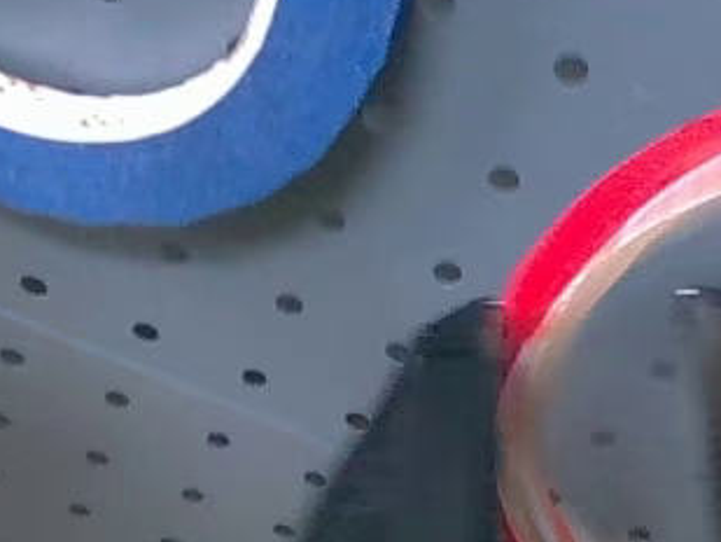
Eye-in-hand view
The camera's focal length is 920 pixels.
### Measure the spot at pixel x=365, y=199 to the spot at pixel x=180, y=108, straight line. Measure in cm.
3.5 centimetres.

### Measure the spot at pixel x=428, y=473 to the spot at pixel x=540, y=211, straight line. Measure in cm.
9.8 centimetres.

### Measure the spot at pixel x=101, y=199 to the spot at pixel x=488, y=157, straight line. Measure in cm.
7.0 centimetres.

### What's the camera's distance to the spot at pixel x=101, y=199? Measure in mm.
174 millimetres.

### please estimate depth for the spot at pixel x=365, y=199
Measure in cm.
16.8 centimetres.

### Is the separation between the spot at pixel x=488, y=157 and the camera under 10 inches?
Yes.

